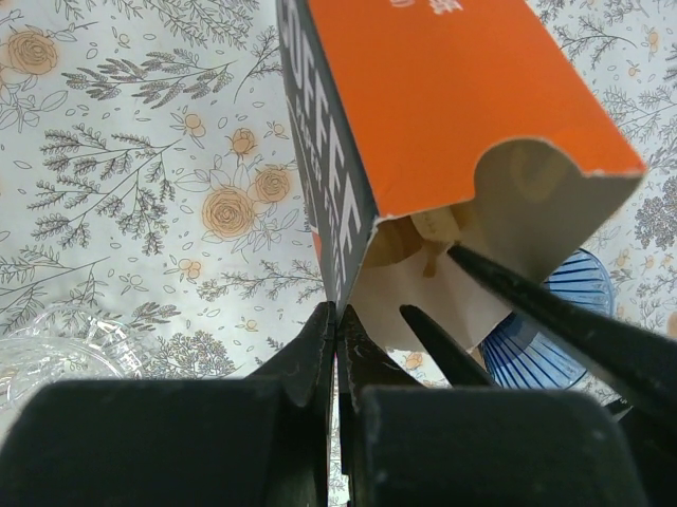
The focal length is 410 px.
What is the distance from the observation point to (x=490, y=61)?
3.38 inches

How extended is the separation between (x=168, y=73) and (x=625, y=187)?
0.989ft

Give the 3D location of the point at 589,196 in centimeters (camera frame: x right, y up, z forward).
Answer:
(5.6, 1.4, 9.2)

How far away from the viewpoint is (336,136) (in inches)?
3.46

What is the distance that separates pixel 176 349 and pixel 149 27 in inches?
9.31

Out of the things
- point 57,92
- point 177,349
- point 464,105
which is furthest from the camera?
point 177,349

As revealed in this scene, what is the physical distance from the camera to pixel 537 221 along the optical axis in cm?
11.1

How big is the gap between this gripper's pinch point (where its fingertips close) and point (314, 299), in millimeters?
208

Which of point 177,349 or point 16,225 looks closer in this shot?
point 16,225

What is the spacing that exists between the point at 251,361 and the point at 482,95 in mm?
309

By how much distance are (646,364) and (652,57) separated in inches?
19.38

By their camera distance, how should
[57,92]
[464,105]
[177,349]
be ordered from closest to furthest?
1. [464,105]
2. [57,92]
3. [177,349]

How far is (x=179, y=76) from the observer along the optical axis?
295mm

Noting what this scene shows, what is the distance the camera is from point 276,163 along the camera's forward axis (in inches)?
12.87

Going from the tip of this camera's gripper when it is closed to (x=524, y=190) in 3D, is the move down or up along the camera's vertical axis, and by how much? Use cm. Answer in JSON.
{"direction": "up", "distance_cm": 3.8}

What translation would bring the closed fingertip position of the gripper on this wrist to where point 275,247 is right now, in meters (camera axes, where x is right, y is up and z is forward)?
(-0.051, 0.027, 0.188)

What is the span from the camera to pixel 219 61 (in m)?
0.302

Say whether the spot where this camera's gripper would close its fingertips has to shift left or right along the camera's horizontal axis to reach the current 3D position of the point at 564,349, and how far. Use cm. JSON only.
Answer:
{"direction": "right", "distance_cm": 6.2}

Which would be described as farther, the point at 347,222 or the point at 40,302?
the point at 40,302

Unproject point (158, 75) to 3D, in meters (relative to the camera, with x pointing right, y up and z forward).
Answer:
(-0.129, 0.130, 0.291)

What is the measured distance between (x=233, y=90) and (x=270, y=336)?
198 mm

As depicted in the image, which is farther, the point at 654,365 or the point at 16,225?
the point at 16,225

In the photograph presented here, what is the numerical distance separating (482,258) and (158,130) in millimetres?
263

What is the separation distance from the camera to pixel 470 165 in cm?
7.3

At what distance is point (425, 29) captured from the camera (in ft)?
0.297

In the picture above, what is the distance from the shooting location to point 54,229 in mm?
286

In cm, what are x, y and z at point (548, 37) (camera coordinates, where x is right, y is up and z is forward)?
(4.6, 4.9, 9.0)
